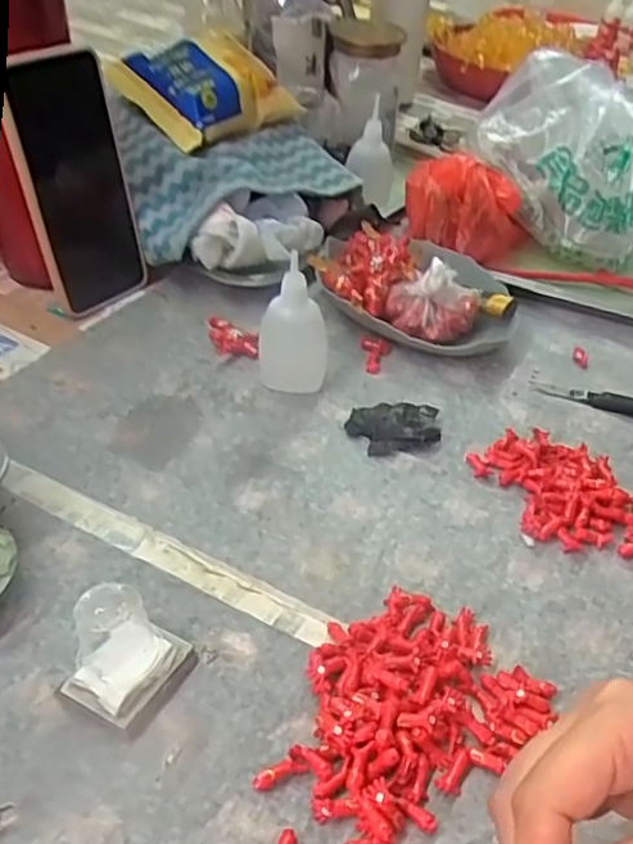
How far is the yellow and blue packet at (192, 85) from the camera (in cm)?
59.8
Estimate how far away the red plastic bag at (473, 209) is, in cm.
61.6
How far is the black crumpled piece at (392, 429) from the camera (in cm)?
48.5
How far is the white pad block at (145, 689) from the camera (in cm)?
33.8
